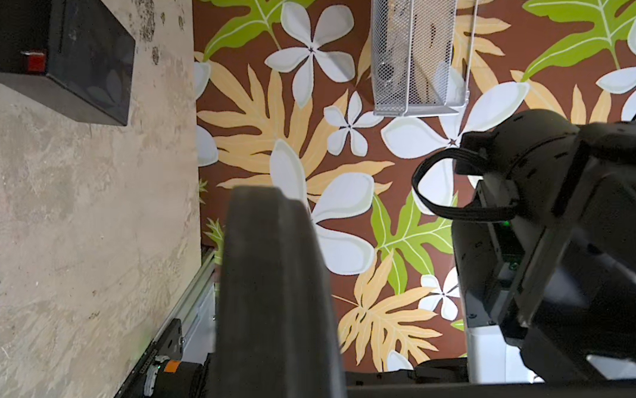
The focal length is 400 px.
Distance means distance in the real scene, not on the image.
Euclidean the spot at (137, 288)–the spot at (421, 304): 53 centimetres
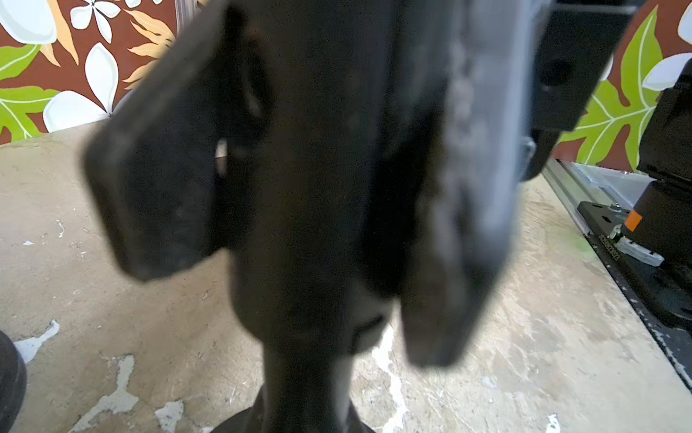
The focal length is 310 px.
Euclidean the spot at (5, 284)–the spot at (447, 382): 30 centimetres
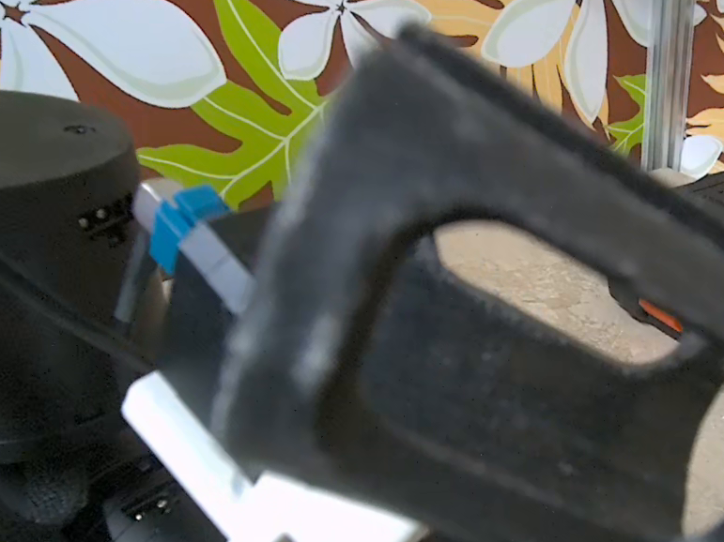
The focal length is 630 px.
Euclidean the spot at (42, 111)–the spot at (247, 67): 47 centimetres
